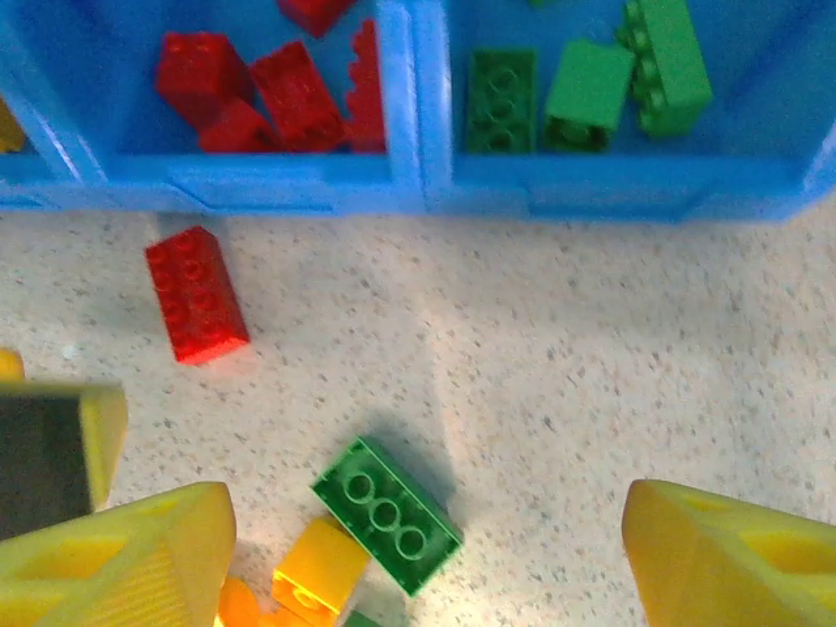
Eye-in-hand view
**Does the short green brick near (503, 75) appear on the left or right relative to the tool tip?**
right

**With depth held fixed, what translation aligns the gripper with the yellow brick near (318, 578), in cm? Count left and down as positive.**
(4.4, 11.8)

**How would you describe where the long green brick near (672, 85) is, relative to the fingers, on all three gripper axes, in cm? Count left and down and forward as positive.**
(-10.9, -6.6, 17.8)

**camera to the yellow brick near (318, 578) distance pls
[cm]**
21.1

